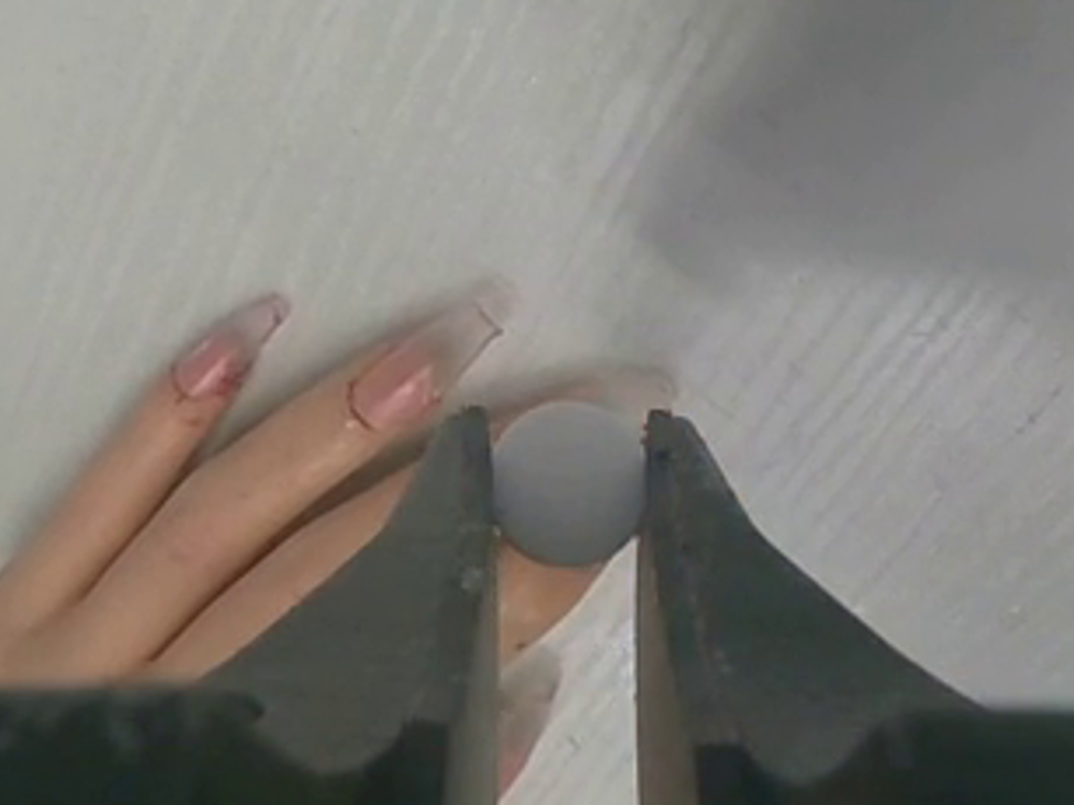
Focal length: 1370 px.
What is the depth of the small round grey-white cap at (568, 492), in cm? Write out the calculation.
Physical size ≈ 1.6 cm
Endpoints: (568, 404), (568, 565)
Size in pixels = 565 − 404 = 161 px
Distance = focal length × physical size / size in pixels = 1370 × 1.6 / 161 = 13.6 cm
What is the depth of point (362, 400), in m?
0.191
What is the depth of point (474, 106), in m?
0.177
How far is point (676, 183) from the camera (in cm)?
17.2
